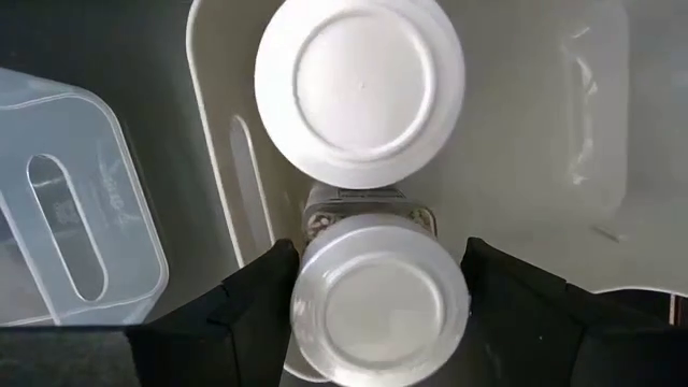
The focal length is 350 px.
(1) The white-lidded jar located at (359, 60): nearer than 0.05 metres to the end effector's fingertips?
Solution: no
